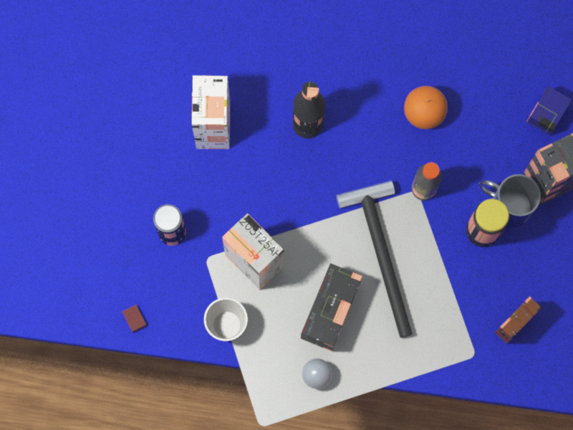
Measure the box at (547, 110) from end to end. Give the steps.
Real span ≈ 8.0 cm
Edge pixels: (538, 128), (559, 92)
Span in the image = √((559 − 538)² + (128 − 92)²) = 42 px
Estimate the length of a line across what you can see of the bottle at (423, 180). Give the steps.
Real span ≈ 4.8 cm
Edge pixels: (414, 176), (438, 186)
Span in the image = √((438 − 414)² + (186 − 176)²) = 26 px
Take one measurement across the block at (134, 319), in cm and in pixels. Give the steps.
Real span ≈ 4.4 cm
Edge pixels: (129, 308), (139, 328)
Span in the image = √((139 − 129)² + (328 − 308)²) = 22 px
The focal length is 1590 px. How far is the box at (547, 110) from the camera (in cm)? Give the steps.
Distance = focal length × real span ÷ span in the image = 1590 × 8.0 ÷ 42 = 302.9 cm
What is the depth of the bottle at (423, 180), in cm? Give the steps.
Distance = focal length × real span ÷ span in the image = 1590 × 4.8 ÷ 26 = 293.5 cm
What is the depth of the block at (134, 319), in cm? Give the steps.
Distance = focal length × real span ÷ span in the image = 1590 × 4.4 ÷ 22 = 318.0 cm
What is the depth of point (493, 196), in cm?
304.0
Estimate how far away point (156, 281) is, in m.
3.038
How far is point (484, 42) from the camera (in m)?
3.146
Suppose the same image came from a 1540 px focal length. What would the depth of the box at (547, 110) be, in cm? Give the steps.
Distance = focal length × real span ÷ span in the image = 1540 × 8.0 ÷ 42 = 293.3 cm
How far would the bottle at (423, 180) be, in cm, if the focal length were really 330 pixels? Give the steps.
Distance = focal length × real span ÷ span in the image = 330 × 4.8 ÷ 26 = 60.9 cm
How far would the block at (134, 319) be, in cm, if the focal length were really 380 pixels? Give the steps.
Distance = focal length × real span ÷ span in the image = 380 × 4.4 ÷ 22 = 76.0 cm
